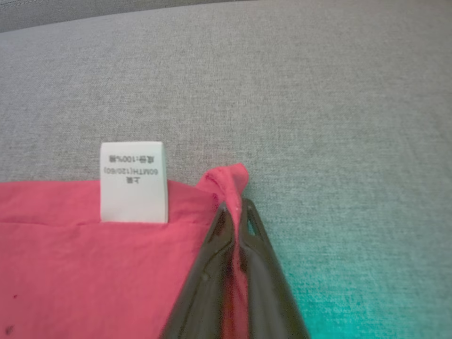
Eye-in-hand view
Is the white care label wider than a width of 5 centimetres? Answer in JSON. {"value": false}
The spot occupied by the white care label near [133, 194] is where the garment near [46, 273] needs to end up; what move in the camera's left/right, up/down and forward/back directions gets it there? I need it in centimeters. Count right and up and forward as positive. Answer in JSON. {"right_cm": 3.4, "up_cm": 3.1, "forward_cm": 0.3}
